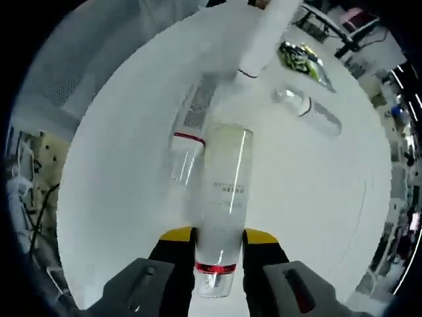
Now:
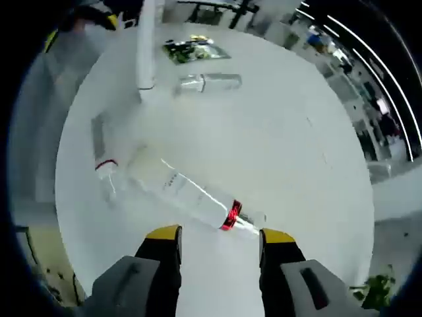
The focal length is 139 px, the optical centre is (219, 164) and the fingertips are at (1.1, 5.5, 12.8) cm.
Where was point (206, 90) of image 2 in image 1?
[305, 116]
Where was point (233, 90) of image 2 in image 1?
[329, 134]
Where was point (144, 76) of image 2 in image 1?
[253, 62]
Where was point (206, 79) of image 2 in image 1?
[312, 107]
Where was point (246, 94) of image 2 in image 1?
[336, 146]
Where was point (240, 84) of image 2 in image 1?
[338, 134]
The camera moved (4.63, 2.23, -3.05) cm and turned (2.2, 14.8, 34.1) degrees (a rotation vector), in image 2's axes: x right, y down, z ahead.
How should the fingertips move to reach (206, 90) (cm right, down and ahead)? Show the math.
In image 1: (305, 116)
Lens distortion: too large to triangulate
Depth ≈ 21.7 cm
Right of the camera ≈ -2.3 cm
Down from the camera ≈ -13.0 cm
Offset = (right, down, depth) - fingertips = (-2.3, -13.0, 21.7) - (1.1, 5.5, 12.8) = (-3.4, -18.5, 8.9) cm
If I closed now, would that point be between the fingertips? no
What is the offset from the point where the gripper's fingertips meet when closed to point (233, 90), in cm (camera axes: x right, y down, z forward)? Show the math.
In image 1: (329, 134)
Lens distortion: too large to triangulate
Depth ≈ 25.1 cm
Right of the camera ≈ 2.8 cm
Down from the camera ≈ -14.8 cm
Offset = (right, down, depth) - fingertips = (2.8, -14.8, 25.1) - (1.1, 5.5, 12.8) = (1.7, -20.3, 12.3) cm
If I closed now, would that point be between the fingertips? no
